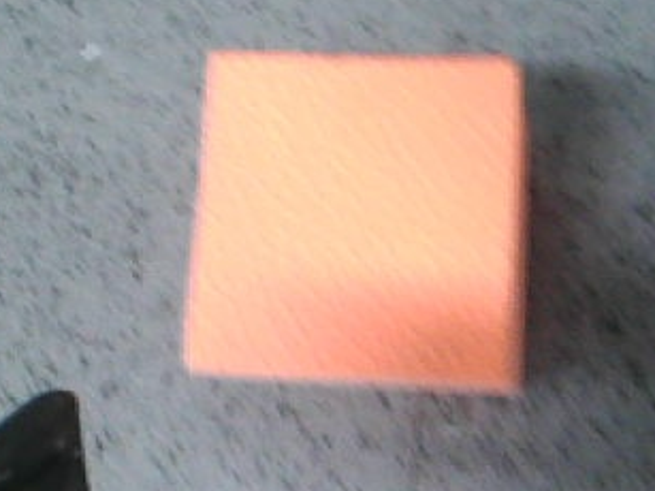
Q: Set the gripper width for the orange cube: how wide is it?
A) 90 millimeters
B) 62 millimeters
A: B
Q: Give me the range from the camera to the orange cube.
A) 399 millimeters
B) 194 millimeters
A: B
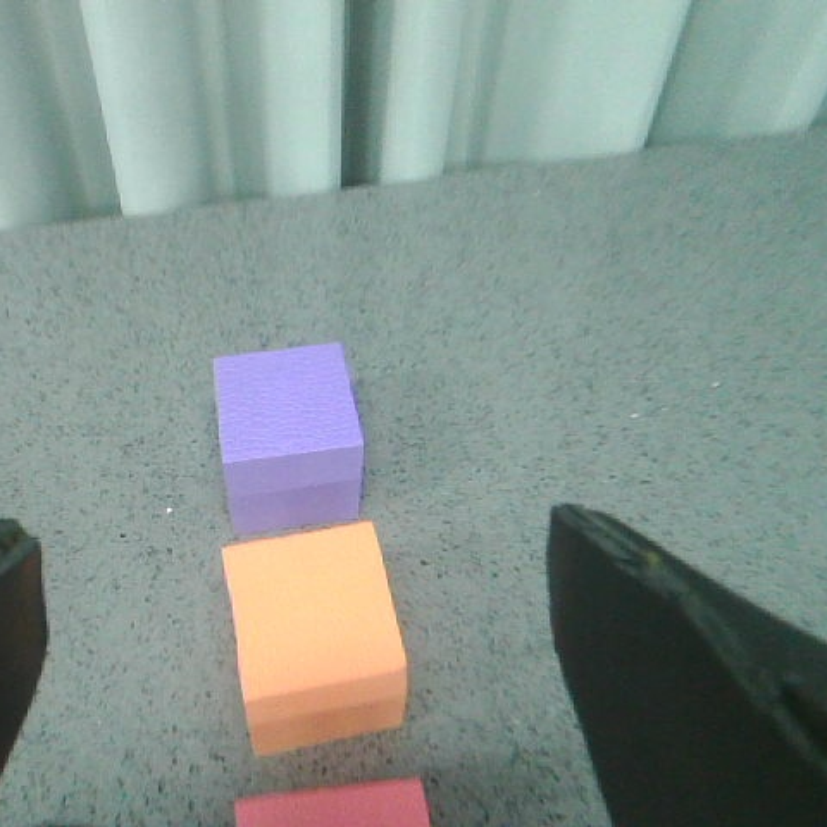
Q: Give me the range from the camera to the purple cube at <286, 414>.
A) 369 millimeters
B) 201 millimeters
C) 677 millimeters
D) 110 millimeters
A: A
